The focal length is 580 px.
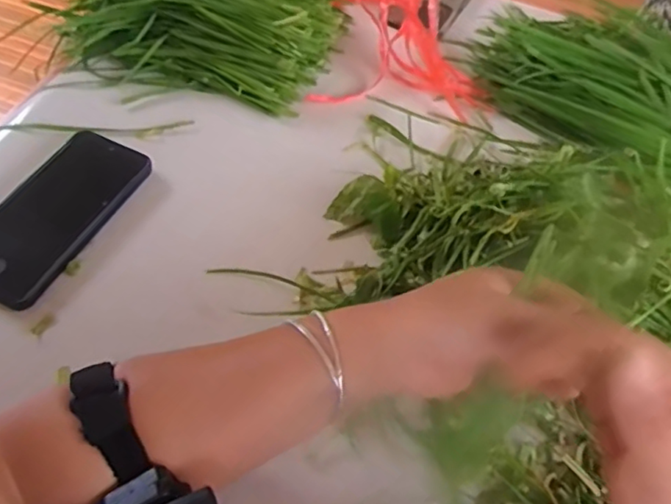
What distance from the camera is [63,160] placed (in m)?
0.48

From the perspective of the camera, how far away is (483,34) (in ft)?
2.17

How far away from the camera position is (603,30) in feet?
2.05

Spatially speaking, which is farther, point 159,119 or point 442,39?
point 442,39

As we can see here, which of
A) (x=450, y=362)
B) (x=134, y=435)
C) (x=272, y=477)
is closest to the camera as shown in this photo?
(x=134, y=435)

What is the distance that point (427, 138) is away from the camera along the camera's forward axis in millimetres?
559

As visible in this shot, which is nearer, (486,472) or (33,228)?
(486,472)

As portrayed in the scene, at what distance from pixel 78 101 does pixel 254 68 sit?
0.564ft

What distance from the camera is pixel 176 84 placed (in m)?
0.56

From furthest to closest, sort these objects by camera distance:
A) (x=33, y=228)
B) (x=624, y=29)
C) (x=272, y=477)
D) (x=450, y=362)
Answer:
(x=624, y=29) > (x=33, y=228) > (x=272, y=477) > (x=450, y=362)

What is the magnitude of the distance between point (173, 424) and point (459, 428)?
0.18m

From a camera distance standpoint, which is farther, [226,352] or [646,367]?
[226,352]

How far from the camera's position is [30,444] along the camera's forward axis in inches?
10.84

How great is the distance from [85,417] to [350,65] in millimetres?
470

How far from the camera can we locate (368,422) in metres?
0.39

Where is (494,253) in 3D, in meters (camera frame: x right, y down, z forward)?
(0.111, 0.001, 0.412)

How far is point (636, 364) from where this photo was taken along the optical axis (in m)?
0.23

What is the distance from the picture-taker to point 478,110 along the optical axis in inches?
23.47

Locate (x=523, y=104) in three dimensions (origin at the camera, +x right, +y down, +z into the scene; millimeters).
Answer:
(189, -149, 588)

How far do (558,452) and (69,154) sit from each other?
438mm

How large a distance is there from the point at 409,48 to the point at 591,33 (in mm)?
191

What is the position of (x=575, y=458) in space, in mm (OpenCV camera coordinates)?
(157, 135, 392)
